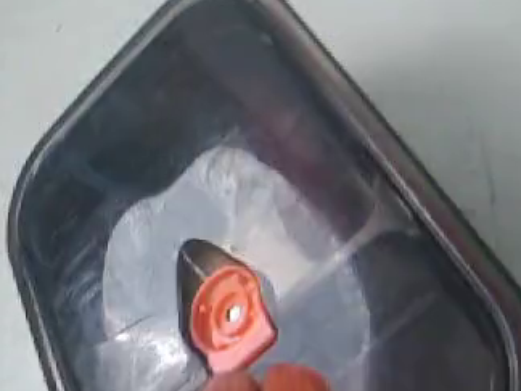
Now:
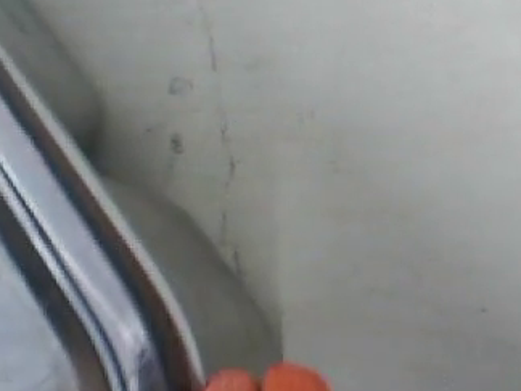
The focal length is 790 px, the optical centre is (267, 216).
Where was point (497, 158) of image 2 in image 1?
out of view
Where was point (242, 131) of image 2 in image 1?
[511, 242]
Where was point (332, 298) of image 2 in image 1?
out of view
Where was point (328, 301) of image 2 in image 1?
out of view
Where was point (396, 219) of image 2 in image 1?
out of view
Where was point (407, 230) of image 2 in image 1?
out of view
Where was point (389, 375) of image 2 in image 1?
out of view
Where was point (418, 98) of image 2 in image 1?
out of view
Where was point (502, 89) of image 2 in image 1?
out of view
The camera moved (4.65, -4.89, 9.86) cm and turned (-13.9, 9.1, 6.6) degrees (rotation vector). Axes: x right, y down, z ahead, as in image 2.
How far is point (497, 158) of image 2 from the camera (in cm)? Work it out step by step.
In image 1: out of view, so can't triangulate
Estimated depth ≈ 17.5 cm
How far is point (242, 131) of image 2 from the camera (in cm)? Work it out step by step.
In image 1: (511, 242)
Lens distortion: small
Without the rotation = (511, 242) rotated by (13.9, -9.1, -6.6) degrees = (373, 29)
Disparity in x = 373 - 242 = 131 px
Pixels from centre = 373 - 267 = 106 px
Depth = (focal length × move right - pixels from centre × move ahead) / disparity = (790 × 4.65 - 106 × 9.86) / 131 = (3673.5 - 1045.16) / 131 = 2628.34 / 131 = 20.1 cm
